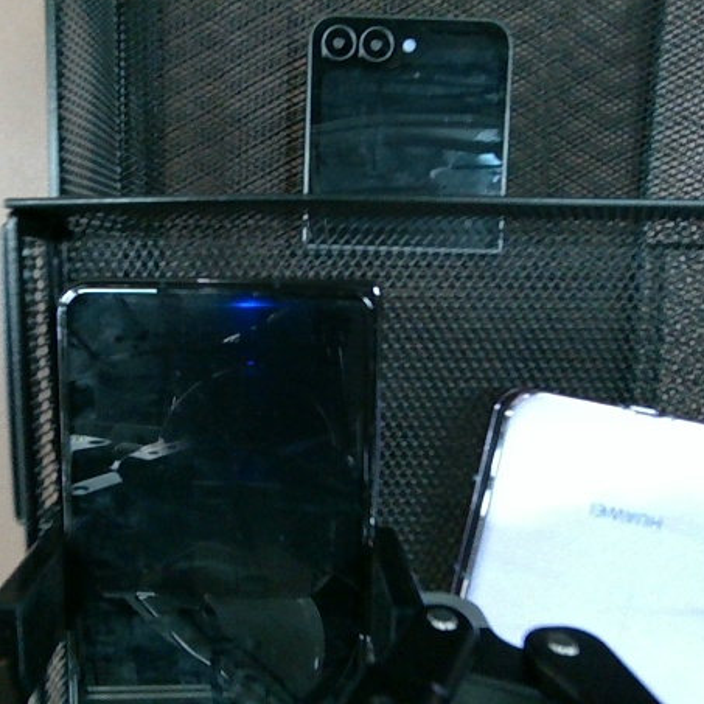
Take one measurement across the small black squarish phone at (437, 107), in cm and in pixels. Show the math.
Physical span ≈ 7.0 cm
Endpoints: (308, 104), (507, 110)
Span in pixels = √((507 − 308)² + (110 − 104)²) = 199 px
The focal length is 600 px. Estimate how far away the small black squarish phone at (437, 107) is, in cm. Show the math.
Distance = focal length × physical span / span in pixels = 600 × 7.0 / 199 = 21.1 cm
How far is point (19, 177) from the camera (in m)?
0.295
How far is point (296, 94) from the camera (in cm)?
28.7
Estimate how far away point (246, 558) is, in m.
0.139
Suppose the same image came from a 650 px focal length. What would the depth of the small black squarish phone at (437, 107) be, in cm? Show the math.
Distance = focal length × physical span / span in pixels = 650 × 7.0 / 199 = 22.9 cm
